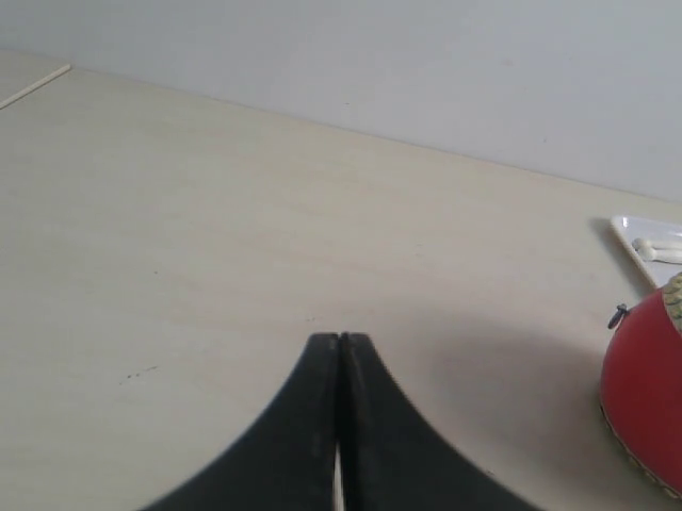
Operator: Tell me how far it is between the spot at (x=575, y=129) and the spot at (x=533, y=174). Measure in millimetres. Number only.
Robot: 71
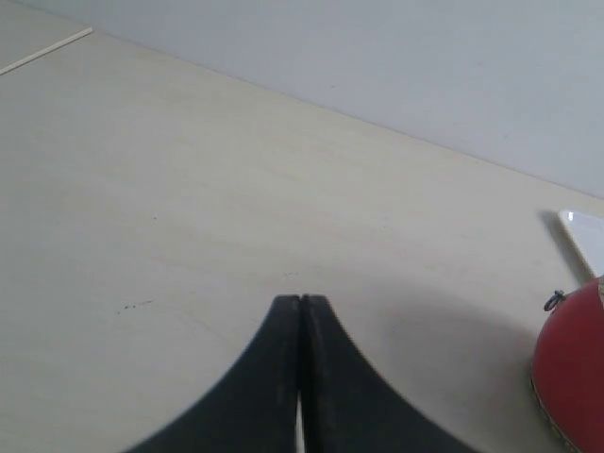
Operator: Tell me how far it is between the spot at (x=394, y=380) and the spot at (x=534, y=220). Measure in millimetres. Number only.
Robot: 343
